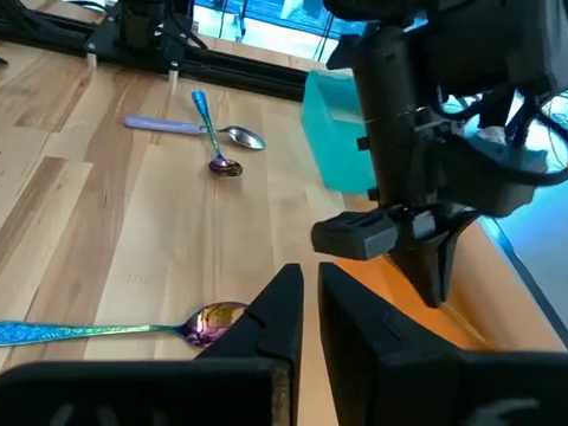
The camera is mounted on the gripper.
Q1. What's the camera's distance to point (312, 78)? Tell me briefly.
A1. Around 0.509 m.

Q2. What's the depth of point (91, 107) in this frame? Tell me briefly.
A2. Maybe 0.439 m.

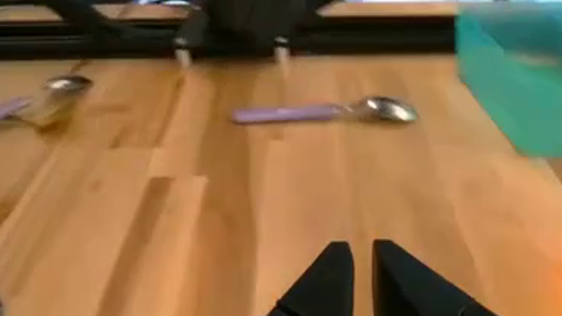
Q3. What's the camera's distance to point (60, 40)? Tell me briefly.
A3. Around 0.574 m.

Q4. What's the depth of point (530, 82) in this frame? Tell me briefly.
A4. Maybe 0.367 m.

